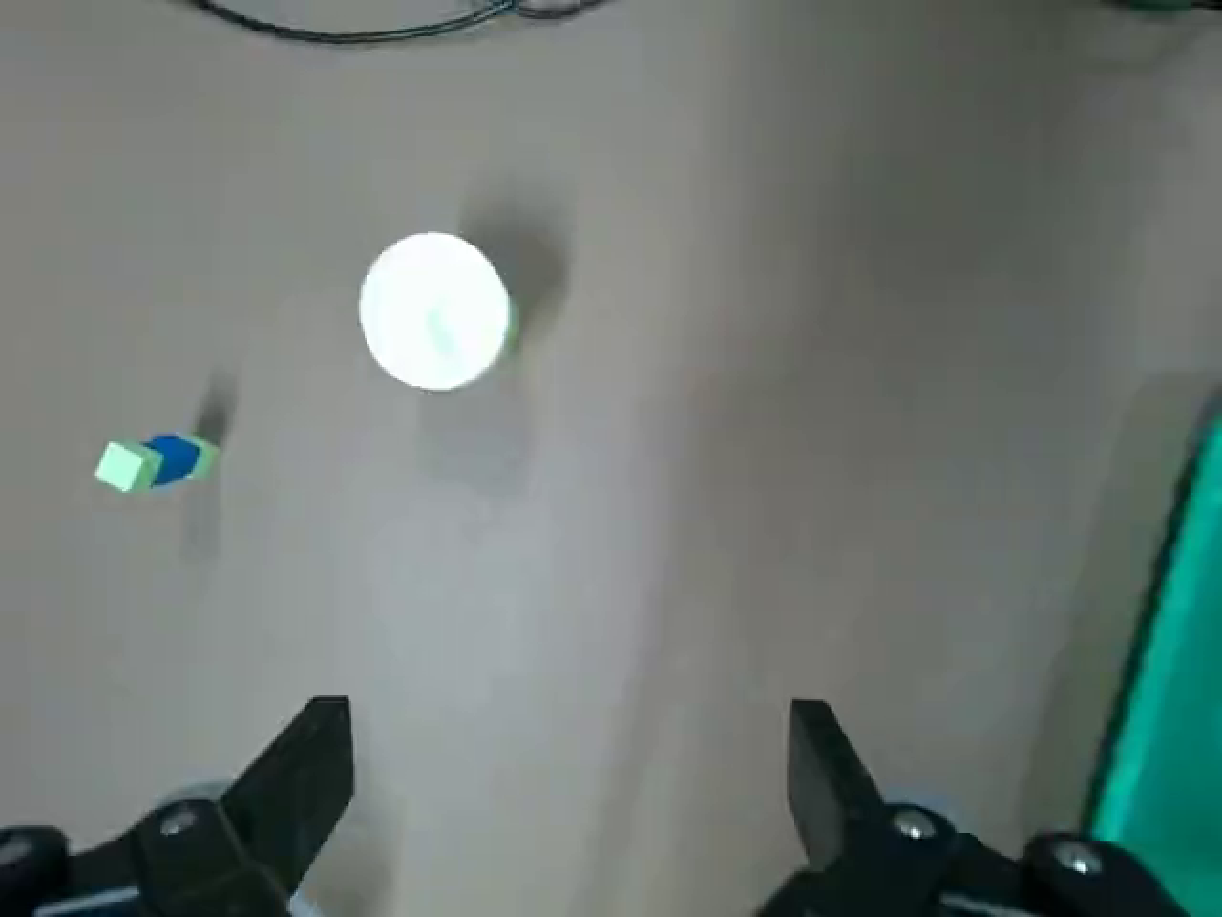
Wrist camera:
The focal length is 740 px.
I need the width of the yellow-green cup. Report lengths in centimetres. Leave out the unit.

7.6

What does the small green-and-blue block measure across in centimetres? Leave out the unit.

2.9

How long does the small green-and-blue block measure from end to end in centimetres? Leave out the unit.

7.4

